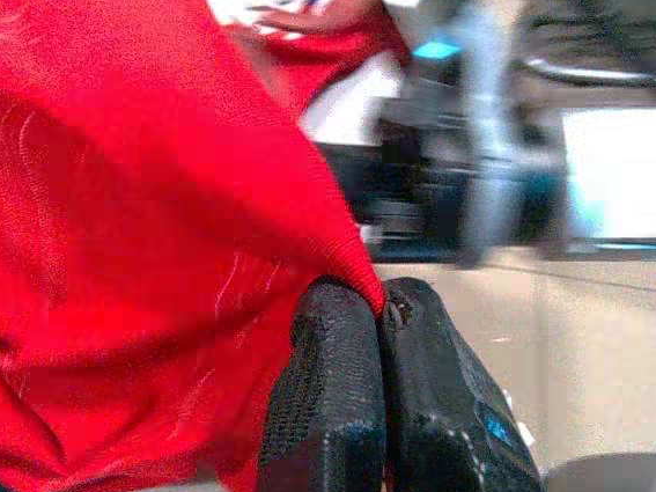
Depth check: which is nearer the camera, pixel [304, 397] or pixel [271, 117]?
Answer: pixel [304, 397]
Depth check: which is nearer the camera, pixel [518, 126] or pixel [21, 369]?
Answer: pixel [518, 126]
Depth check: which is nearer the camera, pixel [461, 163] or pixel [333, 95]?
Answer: pixel [461, 163]
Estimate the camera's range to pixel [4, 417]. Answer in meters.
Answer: 0.208 meters
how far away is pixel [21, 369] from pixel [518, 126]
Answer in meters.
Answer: 0.214 meters
